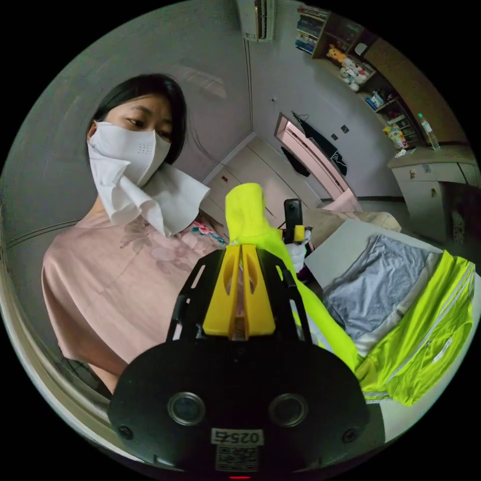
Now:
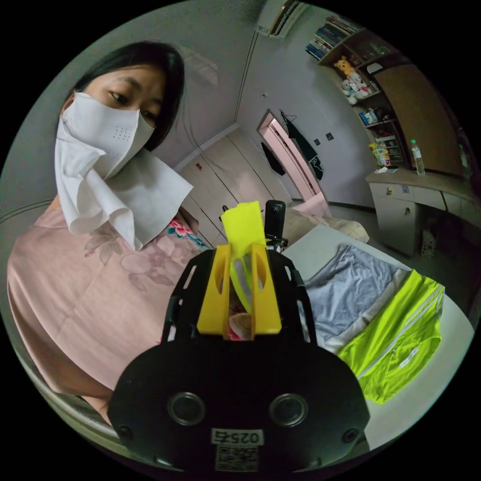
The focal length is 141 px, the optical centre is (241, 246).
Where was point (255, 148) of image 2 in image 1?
[276, 153]
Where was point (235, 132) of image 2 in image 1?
[254, 140]
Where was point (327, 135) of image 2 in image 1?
[343, 128]
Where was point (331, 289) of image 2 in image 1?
[363, 283]
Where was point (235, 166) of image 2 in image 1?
[259, 173]
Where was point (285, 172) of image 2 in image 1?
[310, 173]
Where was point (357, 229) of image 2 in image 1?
[388, 219]
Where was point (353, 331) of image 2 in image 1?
[387, 326]
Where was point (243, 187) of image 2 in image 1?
[269, 193]
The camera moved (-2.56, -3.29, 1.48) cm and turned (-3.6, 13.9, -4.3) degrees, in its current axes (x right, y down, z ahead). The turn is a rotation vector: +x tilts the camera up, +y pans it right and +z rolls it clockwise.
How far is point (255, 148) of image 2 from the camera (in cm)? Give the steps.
Same point in image 1: (276, 153)
Lens distortion: too large to triangulate
Depth by eye ≈ 279.6 cm
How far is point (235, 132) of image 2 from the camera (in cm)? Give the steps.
Same point in image 1: (254, 140)
Lens distortion: too large to triangulate
Depth by eye ≈ 262.2 cm
